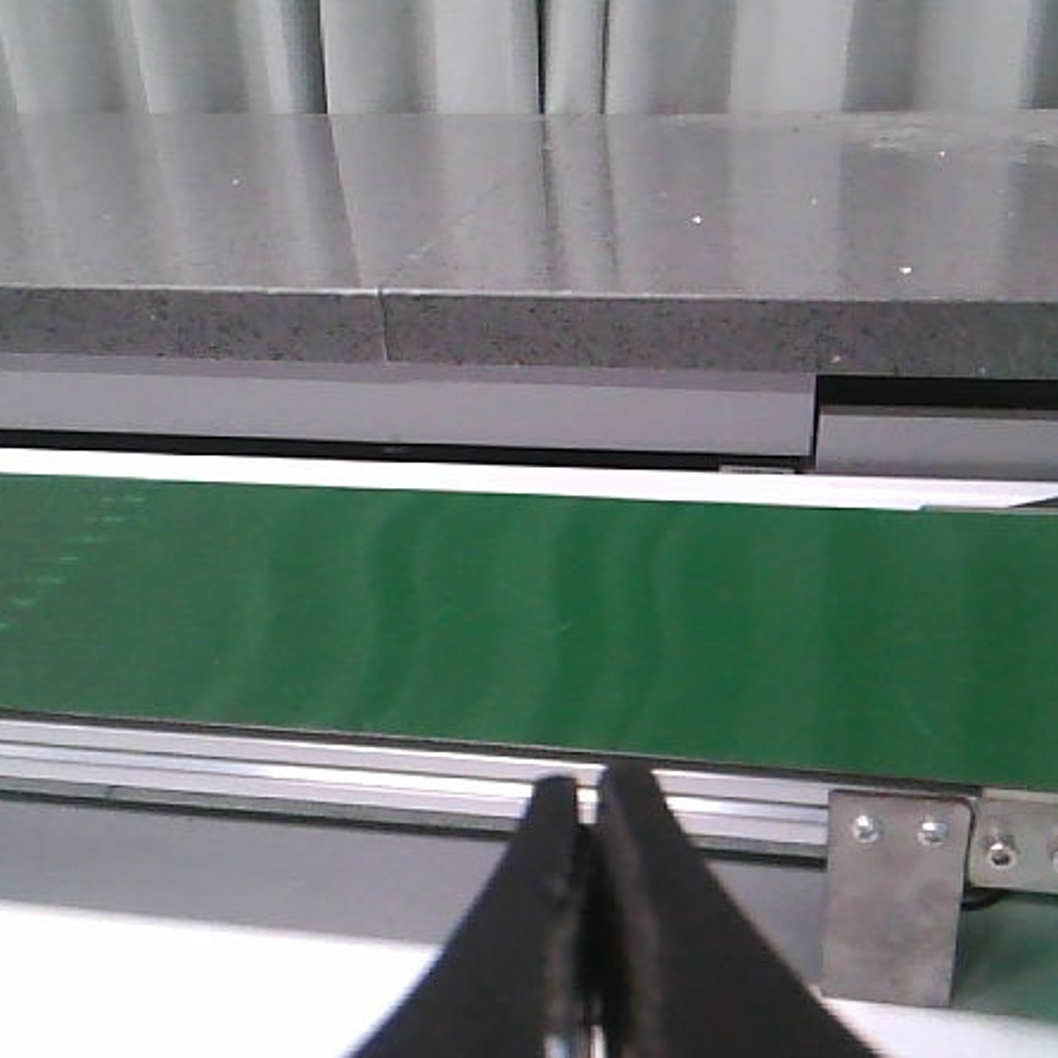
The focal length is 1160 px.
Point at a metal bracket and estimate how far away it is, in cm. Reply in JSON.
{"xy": [900, 848], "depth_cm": 29.3}
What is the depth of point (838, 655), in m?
0.339
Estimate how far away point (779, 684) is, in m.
0.328
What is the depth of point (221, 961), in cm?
34.0
